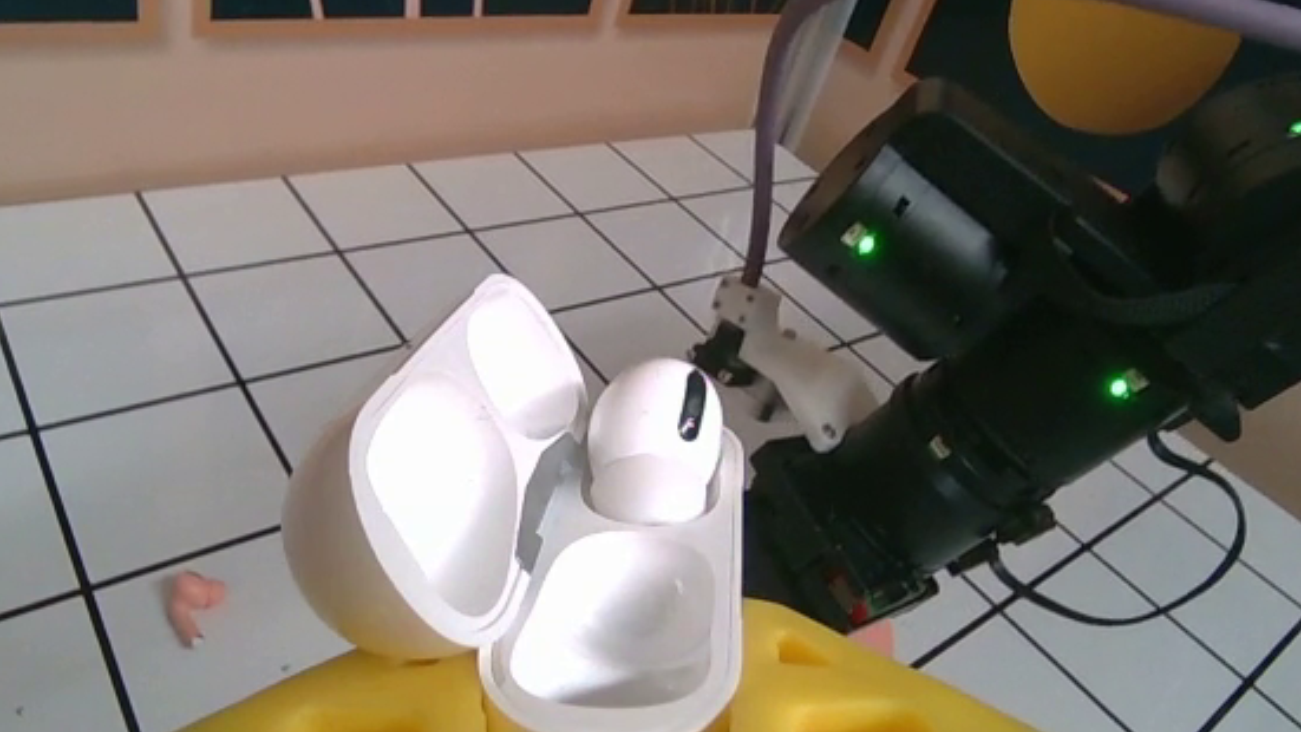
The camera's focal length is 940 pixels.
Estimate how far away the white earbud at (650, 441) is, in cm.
10.7
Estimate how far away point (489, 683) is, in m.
0.073
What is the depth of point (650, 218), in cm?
75.1
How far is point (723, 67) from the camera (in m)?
0.905
